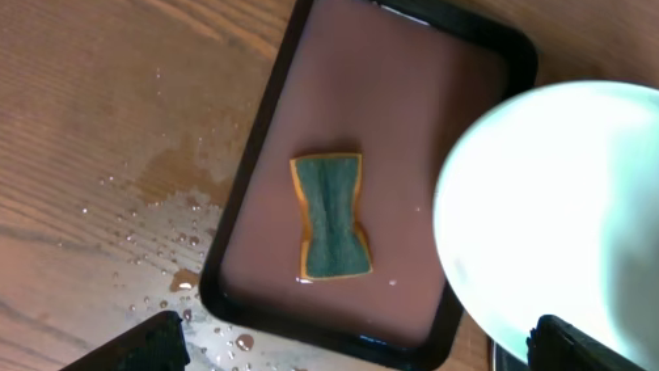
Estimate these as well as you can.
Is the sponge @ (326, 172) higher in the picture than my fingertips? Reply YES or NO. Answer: YES
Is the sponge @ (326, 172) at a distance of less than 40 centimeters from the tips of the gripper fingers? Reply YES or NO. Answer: YES
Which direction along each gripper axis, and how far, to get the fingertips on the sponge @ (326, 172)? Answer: left 2.3 centimeters / down 5.6 centimeters / forward 21.3 centimeters
